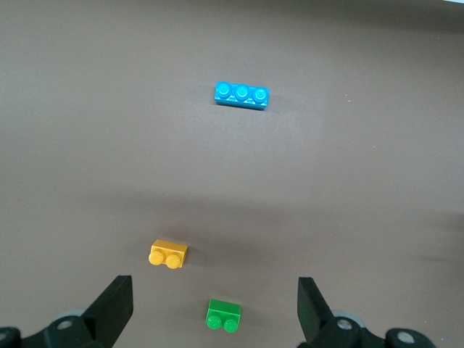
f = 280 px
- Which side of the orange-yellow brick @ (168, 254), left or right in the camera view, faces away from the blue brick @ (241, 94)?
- Left
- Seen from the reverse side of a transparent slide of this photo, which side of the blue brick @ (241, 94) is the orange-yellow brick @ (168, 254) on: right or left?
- Right
